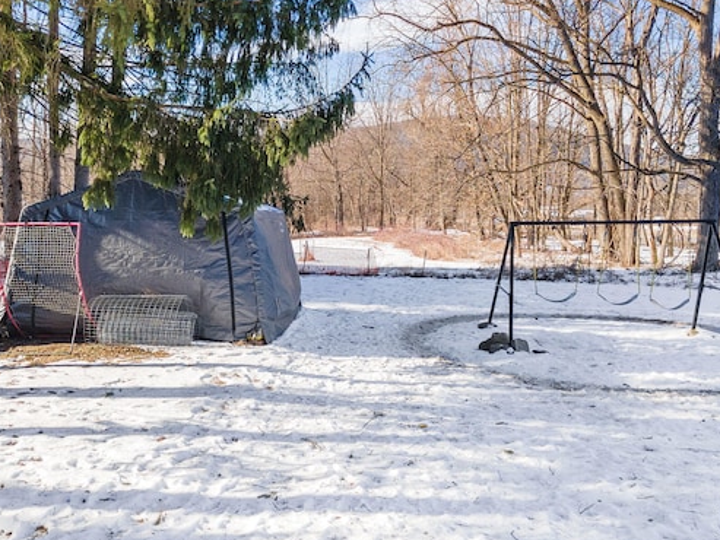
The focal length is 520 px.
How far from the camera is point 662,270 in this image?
48.0 feet

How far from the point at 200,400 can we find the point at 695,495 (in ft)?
12.3

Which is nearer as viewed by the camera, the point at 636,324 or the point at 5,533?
the point at 5,533

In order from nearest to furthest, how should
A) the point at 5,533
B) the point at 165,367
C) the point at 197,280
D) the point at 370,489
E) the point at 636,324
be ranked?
the point at 5,533 < the point at 370,489 < the point at 165,367 < the point at 197,280 < the point at 636,324

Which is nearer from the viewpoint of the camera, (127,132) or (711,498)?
(711,498)

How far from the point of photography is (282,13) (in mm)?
4540

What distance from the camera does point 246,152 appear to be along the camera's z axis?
171 inches

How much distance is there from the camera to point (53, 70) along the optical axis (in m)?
4.06

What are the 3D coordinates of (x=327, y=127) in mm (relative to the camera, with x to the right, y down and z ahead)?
(-279, -1212, 4339)

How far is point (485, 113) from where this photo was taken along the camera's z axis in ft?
64.1

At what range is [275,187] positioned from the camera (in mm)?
4777

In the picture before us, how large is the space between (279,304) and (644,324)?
5.96 metres

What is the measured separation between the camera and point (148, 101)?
4196mm

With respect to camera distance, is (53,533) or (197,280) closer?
(53,533)

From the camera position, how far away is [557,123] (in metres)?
24.0

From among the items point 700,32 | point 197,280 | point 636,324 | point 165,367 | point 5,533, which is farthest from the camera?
point 700,32

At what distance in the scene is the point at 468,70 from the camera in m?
19.9

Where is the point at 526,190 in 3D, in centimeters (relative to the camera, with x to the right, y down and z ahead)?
(712, -345, 2261)

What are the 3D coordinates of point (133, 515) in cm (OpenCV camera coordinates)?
(-126, 136, 281)

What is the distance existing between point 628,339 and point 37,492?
7.55 meters

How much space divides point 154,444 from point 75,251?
11.9 feet

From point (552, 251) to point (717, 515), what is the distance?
17.4 metres

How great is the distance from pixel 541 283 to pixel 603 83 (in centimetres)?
961
